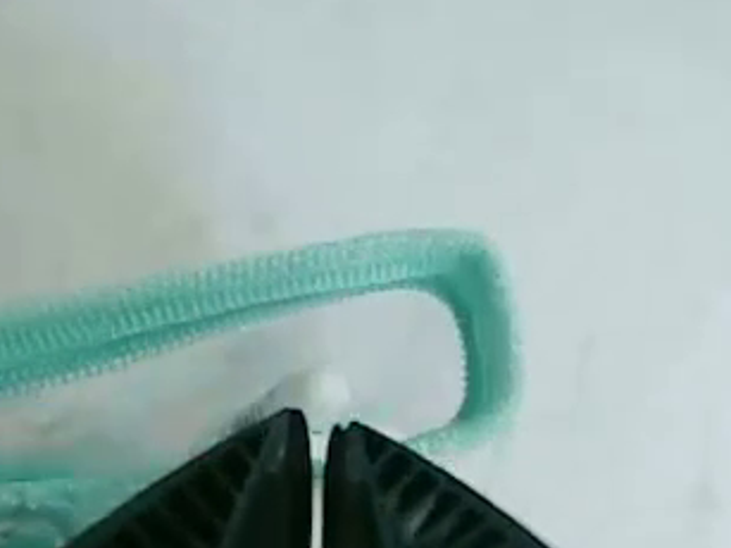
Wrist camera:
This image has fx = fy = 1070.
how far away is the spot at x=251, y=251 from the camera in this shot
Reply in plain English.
35.9 cm from the camera.

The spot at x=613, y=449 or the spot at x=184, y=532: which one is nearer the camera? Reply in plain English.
The spot at x=184, y=532 is closer.

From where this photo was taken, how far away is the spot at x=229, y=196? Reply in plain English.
Roughly 36.3 cm from the viewpoint.

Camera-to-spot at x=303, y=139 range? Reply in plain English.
Around 37.4 cm.

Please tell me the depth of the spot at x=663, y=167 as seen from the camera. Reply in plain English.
Roughly 40.1 cm.

